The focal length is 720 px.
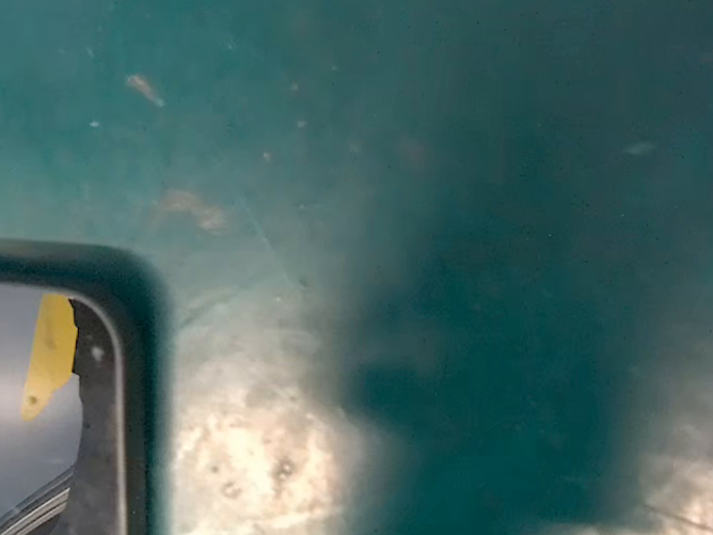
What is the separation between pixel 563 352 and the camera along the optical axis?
0.422ft

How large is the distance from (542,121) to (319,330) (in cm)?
5.4

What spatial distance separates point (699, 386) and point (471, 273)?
4.4 cm

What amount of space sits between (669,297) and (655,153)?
23mm

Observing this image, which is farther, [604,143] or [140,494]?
[140,494]

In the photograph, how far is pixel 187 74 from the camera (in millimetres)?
136

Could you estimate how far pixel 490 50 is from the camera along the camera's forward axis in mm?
124

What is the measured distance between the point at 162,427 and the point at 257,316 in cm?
3.1

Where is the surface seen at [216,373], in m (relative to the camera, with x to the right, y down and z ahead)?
(-0.028, 0.019, 0.144)

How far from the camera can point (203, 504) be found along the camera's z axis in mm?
149

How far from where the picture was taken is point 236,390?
143 mm

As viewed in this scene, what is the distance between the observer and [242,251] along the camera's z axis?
0.454 feet

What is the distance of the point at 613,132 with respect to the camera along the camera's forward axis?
0.12 meters

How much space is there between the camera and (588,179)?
124 millimetres

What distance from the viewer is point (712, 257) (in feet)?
0.40

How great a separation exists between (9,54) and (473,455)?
0.12 m

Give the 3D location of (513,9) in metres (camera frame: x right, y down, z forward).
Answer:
(0.027, -0.041, 0.122)

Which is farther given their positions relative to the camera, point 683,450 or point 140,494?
point 140,494

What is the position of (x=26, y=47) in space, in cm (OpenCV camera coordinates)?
(-6.4, -4.0, 14.2)

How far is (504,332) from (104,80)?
0.09m
